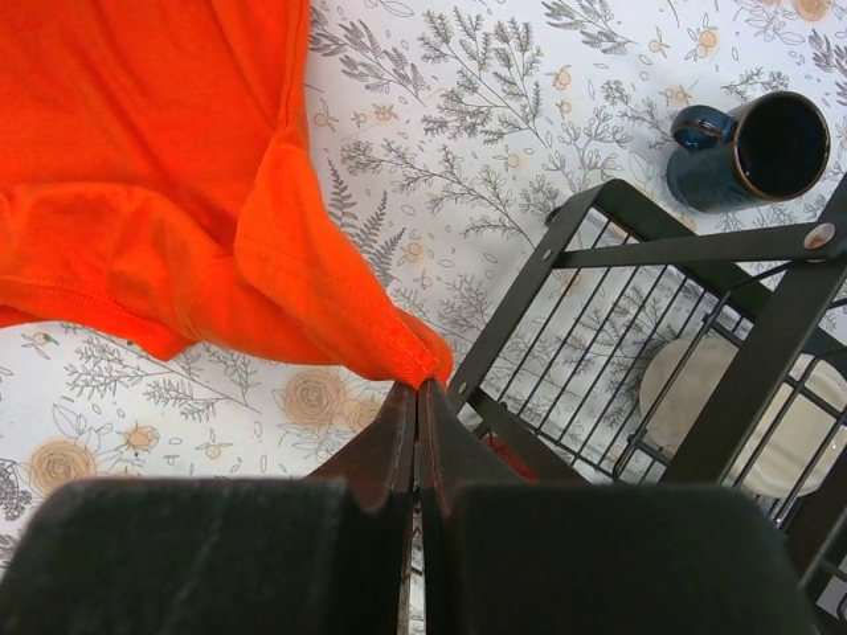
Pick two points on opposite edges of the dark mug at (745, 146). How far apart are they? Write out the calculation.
True size ≈ 5.9 cm
Endpoints: (739, 107), (756, 205)
Apparent size = √((756 − 739)² + (205 − 107)²) = 99 px
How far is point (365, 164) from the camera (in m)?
0.353
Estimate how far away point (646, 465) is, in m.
0.391
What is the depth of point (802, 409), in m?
0.284
